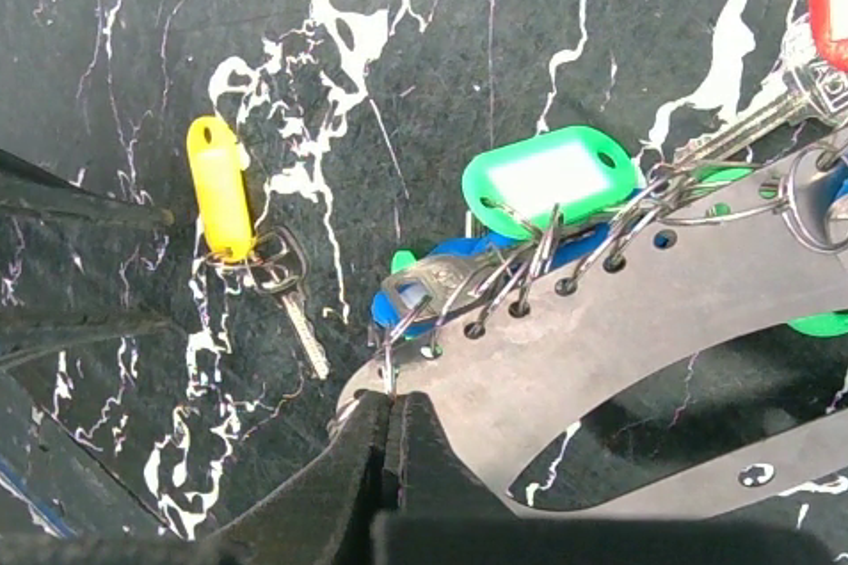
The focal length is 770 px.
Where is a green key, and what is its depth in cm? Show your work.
Location: (566, 167)
Opposite edges: (469, 206), (627, 157)
Size in pixels = √((627 - 469)² + (206 - 157)²) = 165 px
Real size ≈ 3.6 cm
Distance = focal length × real size / size in pixels = 770 × 3.6 / 165 = 16.8 cm
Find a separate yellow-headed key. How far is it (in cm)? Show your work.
Location: (214, 153)
Opposite edges: (207, 116), (237, 262)
Size in pixels = √((237 - 207)² + (262 - 116)²) = 149 px
Real size ≈ 4.9 cm
Distance = focal length × real size / size in pixels = 770 × 4.9 / 149 = 25.3 cm
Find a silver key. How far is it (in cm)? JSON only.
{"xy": [278, 265], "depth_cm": 26.0}
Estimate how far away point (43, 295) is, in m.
0.344
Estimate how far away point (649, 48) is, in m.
0.176
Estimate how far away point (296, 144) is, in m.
0.240
